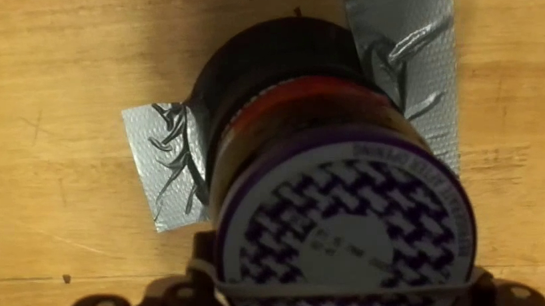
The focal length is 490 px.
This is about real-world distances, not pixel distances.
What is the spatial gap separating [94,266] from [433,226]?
216 millimetres

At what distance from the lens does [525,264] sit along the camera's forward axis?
0.293 metres

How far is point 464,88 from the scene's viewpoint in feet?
0.846

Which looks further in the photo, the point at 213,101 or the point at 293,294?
the point at 213,101

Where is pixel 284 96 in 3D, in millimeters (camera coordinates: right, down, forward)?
(4, -18, 155)

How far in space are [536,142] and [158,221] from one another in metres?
0.207

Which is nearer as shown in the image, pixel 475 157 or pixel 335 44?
pixel 335 44

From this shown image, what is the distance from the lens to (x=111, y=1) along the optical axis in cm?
23.5

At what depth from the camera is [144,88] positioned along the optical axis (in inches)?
9.79

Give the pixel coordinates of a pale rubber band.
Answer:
(342, 291)

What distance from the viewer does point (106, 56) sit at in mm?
243

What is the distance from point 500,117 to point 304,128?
0.575ft

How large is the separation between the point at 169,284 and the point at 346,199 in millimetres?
50

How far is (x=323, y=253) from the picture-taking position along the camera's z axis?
0.130 metres

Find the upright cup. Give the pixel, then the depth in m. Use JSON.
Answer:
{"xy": [328, 193], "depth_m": 0.124}

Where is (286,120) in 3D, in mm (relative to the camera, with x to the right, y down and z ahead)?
(4, -9, 138)

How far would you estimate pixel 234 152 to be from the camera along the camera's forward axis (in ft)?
0.484

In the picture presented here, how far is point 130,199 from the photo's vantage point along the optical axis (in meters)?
0.267

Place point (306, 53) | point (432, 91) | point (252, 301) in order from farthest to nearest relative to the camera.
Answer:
point (432, 91), point (306, 53), point (252, 301)

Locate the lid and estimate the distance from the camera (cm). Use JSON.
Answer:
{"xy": [351, 240], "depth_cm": 12.9}
